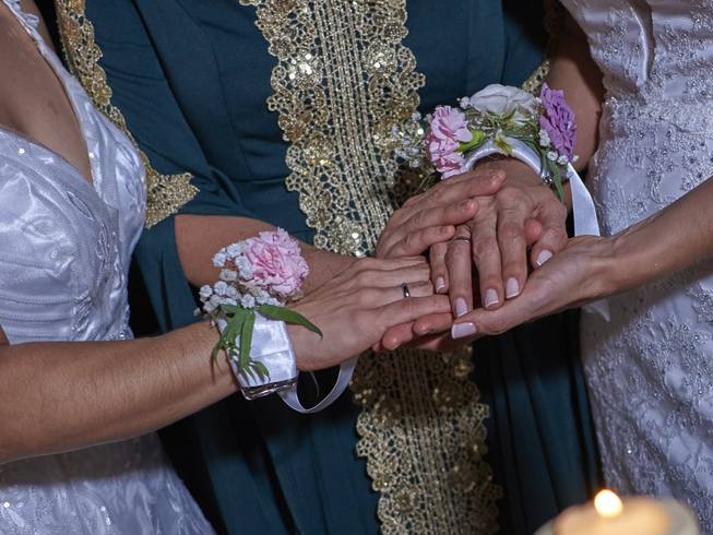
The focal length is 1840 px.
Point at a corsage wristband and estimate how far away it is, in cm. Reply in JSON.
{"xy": [506, 139], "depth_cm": 130.8}
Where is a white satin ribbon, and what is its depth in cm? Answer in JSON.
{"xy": [577, 195], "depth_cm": 128.1}
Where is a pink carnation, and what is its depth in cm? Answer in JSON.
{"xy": [447, 140], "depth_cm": 129.1}
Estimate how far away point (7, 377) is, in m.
1.100
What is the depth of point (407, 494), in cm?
138.2
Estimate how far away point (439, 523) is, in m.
1.395
